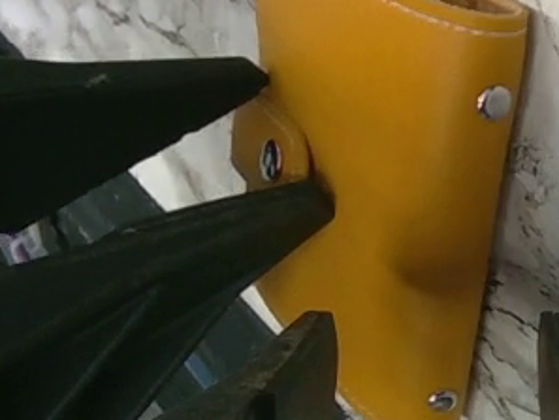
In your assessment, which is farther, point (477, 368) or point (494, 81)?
point (477, 368)

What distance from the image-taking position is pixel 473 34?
0.132 metres

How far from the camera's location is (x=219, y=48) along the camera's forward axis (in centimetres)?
24.7

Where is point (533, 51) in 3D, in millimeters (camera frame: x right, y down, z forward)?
(45, -28, 139)

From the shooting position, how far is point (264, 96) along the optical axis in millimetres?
197

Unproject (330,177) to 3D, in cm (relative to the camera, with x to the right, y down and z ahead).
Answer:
(1.1, -0.7, 17.6)

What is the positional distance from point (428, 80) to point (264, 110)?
6.1 centimetres

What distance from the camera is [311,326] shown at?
135 mm

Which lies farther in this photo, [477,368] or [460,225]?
[477,368]

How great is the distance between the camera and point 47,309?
152mm

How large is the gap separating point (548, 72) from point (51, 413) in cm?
11.6

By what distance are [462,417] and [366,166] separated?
0.073 m

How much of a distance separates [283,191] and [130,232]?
0.032 m

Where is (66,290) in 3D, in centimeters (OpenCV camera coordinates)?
(-3.6, 1.4, 15.5)

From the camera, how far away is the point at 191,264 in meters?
0.166

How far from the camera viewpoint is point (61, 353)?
0.549 ft

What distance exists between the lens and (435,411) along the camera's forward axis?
17.8 centimetres

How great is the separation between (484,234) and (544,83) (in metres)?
0.032

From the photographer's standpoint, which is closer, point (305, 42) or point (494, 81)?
point (494, 81)

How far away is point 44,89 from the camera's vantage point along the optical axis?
0.173 m
